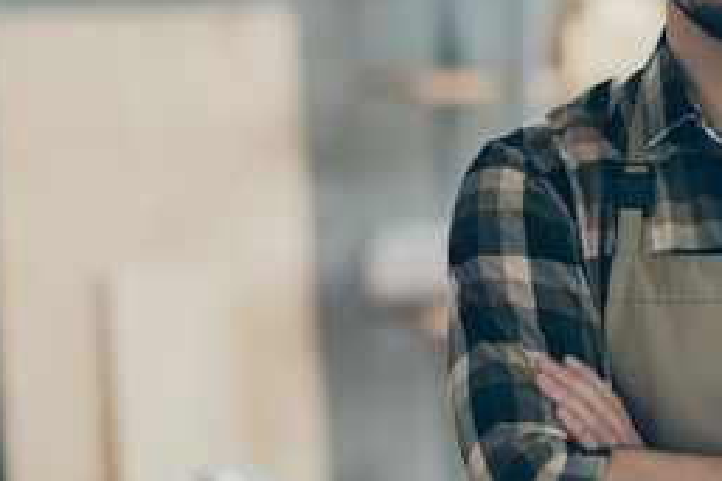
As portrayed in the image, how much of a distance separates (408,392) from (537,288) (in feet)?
9.56

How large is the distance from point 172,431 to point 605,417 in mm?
2755

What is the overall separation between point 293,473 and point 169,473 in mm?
273

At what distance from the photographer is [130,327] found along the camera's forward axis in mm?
4892

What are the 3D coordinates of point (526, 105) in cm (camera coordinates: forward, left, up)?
(466, -33, 27)

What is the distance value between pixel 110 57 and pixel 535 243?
284 cm

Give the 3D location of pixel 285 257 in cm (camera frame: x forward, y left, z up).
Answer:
(503, 16, -4)

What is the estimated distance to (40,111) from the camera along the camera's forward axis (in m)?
4.96

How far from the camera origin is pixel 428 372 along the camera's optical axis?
5.16 metres

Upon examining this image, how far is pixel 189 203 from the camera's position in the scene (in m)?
4.99

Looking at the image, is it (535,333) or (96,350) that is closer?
(535,333)

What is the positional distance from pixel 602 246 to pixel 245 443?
9.13ft

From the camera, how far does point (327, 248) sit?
16.8 feet

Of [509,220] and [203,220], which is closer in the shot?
[509,220]

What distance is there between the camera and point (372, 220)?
16.8 ft

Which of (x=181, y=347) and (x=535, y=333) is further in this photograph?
(x=181, y=347)

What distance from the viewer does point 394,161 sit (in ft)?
16.8

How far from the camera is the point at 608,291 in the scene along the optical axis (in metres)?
2.27

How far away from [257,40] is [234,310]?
1.90 ft

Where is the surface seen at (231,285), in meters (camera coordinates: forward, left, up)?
(5.00, 0.27, -0.10)

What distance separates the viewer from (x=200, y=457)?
4.91 meters
